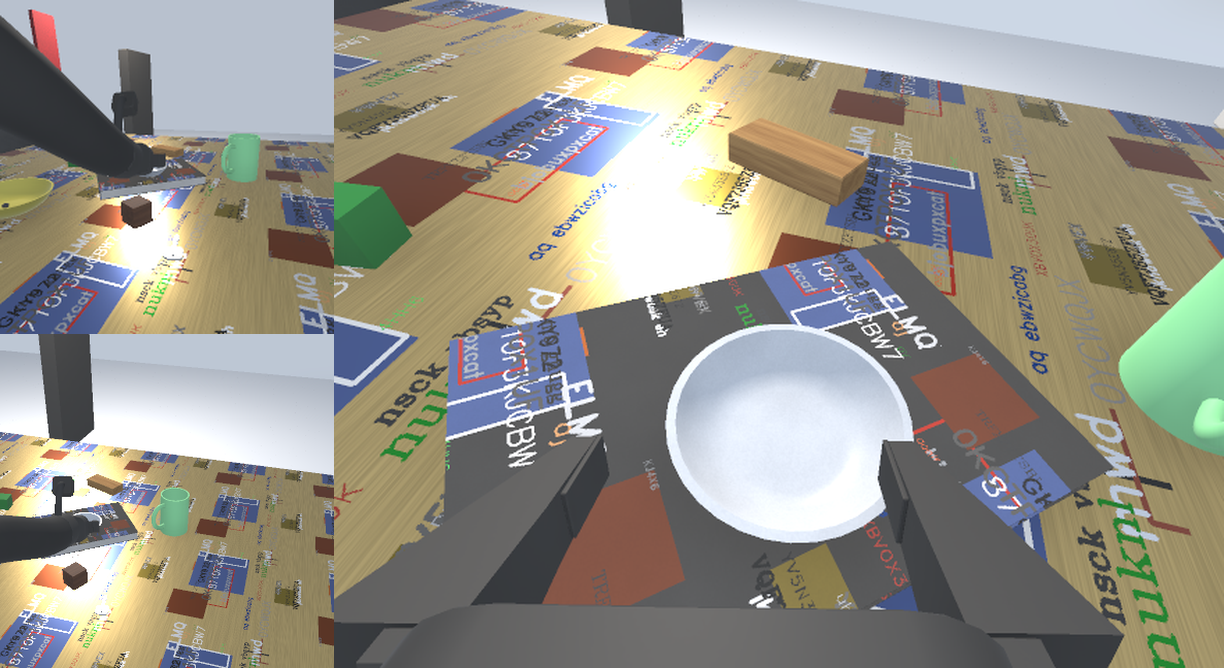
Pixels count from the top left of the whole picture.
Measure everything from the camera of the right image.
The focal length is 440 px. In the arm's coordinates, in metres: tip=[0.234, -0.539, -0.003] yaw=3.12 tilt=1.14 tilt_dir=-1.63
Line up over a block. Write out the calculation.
Block: pixel (365, 226)
Going straight down, the gripper lands at: (741, 486)
Gap right in the picture ≈ -0.195 m
Gap up in the picture ≈ 0.125 m
Picture right, in the arm's axes = (cos(yaw), sin(yaw)) = (cos(3.12), sin(3.12)) = (-1.000, 0.022)
Picture up, in the arm's axes = (-sin(yaw), cos(yaw)) = (-0.022, -1.000)
Move = gap right × picture right + gap up × picture up = -0.195 × (-1.000, 0.022) + 0.125 × (-0.022, -1.000) = (0.192, -0.129) m
Target = tip + move = (0.234, -0.539) + (0.192, -0.129) = (0.426, -0.668) m
Length of the move = √(0.192² + (-0.129)²) = 0.231 m
Already lined up (within 0.02 m)? 0.231 ≥ 0.02, so no
